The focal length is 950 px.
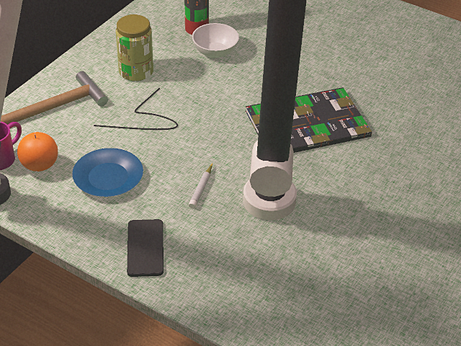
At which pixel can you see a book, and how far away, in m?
(321, 120), 2.114 m

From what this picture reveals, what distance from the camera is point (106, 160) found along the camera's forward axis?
201.6 centimetres

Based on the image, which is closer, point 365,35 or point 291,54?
point 291,54

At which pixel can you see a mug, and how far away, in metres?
[8, 143], 1.971 metres

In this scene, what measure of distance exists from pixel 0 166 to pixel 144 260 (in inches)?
16.02

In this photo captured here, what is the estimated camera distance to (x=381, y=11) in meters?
2.452

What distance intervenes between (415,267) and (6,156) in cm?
86.8

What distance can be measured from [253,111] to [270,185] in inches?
12.86

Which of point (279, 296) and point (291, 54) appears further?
point (279, 296)

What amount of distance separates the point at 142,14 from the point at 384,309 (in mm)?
1068

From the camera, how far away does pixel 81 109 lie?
2147 mm

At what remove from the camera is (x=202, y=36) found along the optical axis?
7.625ft

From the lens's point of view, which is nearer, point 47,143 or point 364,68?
point 47,143

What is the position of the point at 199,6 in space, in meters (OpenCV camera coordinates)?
(-0.074, -0.405, 2.303)

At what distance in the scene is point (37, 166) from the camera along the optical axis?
77.02 inches

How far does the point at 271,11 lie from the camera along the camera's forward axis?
1.603m

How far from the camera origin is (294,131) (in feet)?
6.837

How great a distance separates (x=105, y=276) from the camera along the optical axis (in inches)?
70.63

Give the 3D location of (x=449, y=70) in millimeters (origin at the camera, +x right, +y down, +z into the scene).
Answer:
(527, -247, 2278)
